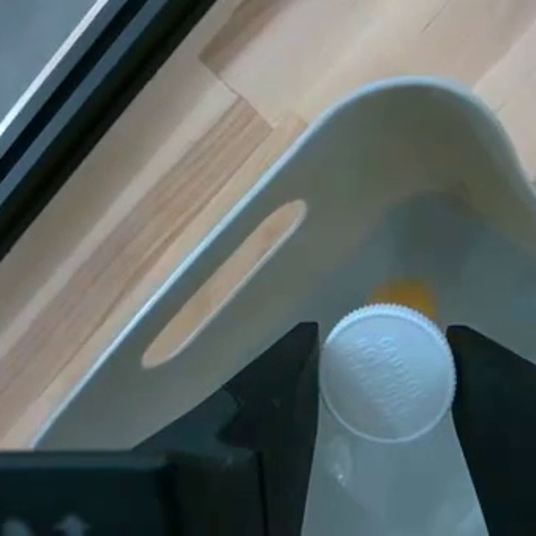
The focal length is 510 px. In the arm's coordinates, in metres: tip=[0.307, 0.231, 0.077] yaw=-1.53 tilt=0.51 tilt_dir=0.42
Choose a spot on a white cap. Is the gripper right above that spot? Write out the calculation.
White cap: at (391, 381)
Going straight down, the gripper lands at: (385, 345)
Offset right in the picture ~ 0.003 m
Offset up in the picture ~ -0.007 m
Picture right, in the arm's axes = (cos(yaw), sin(yaw)) = (cos(-1.53), sin(-1.53)) = (0.041, -0.999)
Picture up, in the arm's axes = (-sin(yaw), cos(yaw)) = (0.999, 0.041)
Move = offset right * picture right + offset up * picture up = 0.003 * (0.041, -0.999) + (-0.007) * (0.999, 0.041) = (-0.007, -0.003) m
Target = tip + move = (0.307, 0.231) + (-0.007, -0.003) = (0.300, 0.228) m
Length of the move = sqrt((-0.007)**2 + (-0.003)**2) = 0.008 m
Lined up (within 0.02 m)? 0.008 < 0.02, so yes
